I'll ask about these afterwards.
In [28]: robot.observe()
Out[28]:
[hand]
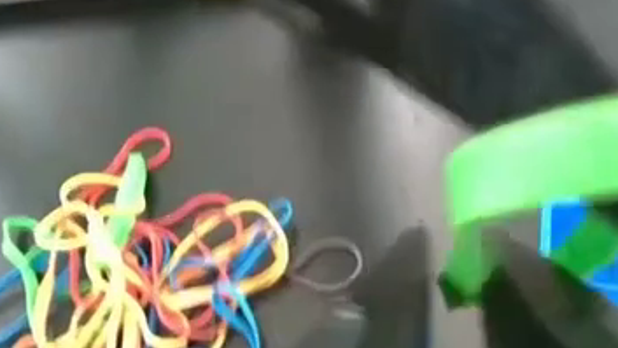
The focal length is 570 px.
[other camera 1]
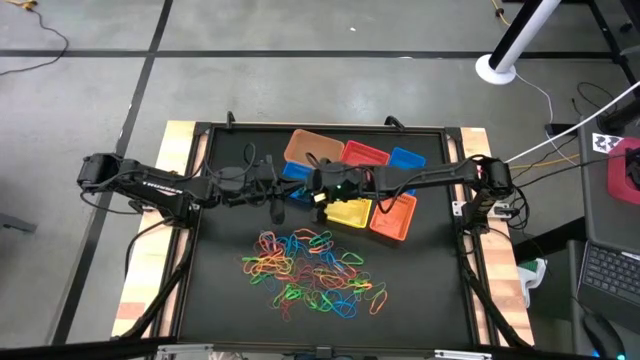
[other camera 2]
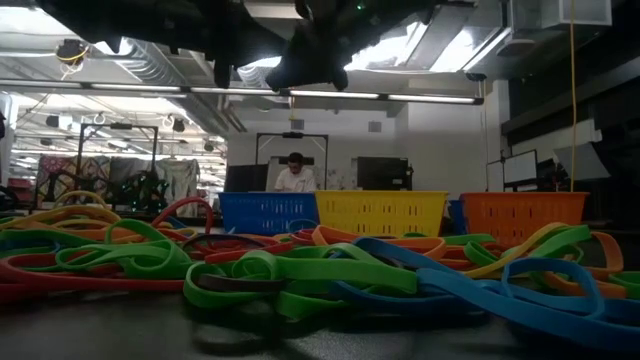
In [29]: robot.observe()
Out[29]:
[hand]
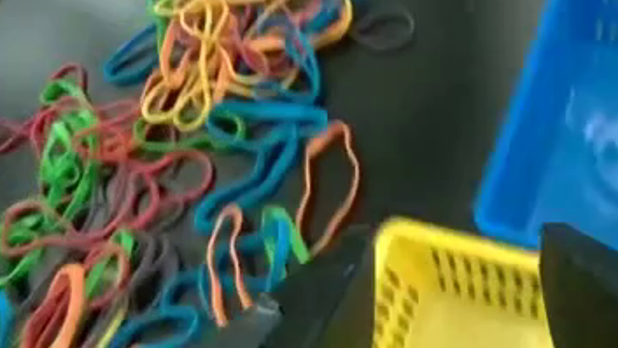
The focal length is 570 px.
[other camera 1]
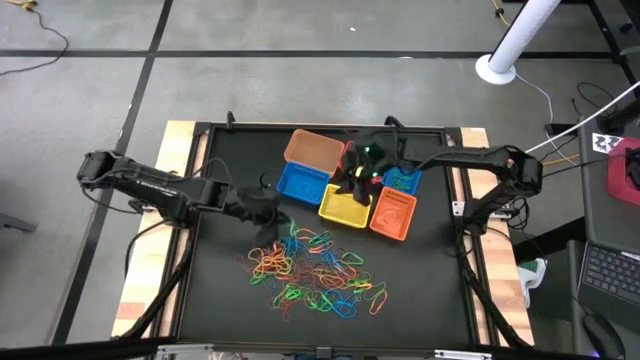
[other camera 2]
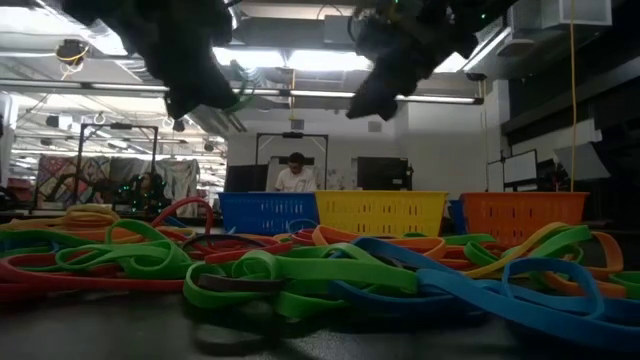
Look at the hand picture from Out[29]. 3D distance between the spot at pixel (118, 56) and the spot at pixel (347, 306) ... 388 millimeters
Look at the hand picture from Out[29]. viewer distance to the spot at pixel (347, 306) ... 81 millimeters
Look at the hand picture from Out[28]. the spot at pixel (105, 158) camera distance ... 389 millimeters
